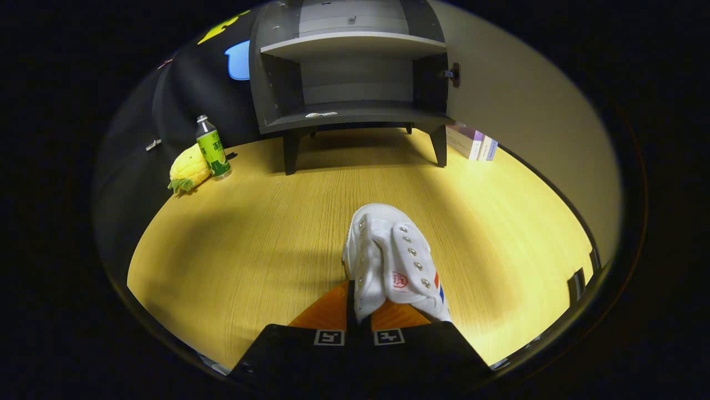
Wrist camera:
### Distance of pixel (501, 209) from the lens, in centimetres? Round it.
25 cm

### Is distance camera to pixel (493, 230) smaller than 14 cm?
no

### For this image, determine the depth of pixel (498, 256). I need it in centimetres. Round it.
18 cm

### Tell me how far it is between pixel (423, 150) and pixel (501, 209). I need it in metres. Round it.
0.25 m

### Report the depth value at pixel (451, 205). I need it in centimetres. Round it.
27 cm

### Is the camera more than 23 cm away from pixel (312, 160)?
yes

